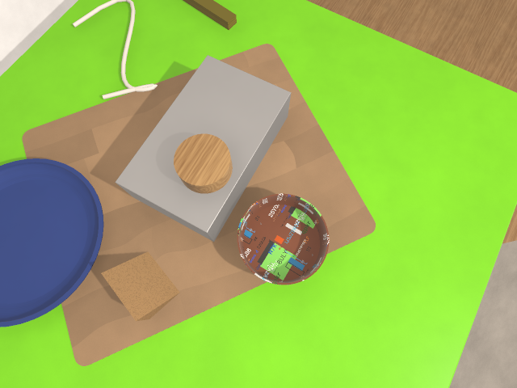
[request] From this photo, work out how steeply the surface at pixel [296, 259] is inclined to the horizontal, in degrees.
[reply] Roughly 0 deg
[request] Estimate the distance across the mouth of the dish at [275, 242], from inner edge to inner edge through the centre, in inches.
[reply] Roughly 3.3 inches
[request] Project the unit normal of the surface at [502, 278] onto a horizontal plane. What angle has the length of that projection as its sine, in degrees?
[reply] Roughly 90 deg
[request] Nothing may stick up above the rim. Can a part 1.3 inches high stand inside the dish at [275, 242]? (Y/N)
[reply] N
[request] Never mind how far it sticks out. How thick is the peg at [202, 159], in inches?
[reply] Roughly 2.0 inches
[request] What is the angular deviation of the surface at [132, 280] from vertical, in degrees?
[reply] Roughly 46 deg
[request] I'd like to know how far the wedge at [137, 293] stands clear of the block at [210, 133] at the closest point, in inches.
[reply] Roughly 1.6 inches
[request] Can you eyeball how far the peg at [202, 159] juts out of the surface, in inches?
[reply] Roughly 0.8 inches
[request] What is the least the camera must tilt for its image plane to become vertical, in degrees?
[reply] Roughly 71 deg
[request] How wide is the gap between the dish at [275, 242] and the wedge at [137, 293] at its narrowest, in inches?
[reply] Roughly 2.8 inches
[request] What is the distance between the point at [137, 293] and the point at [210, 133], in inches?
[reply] Roughly 6.4 inches
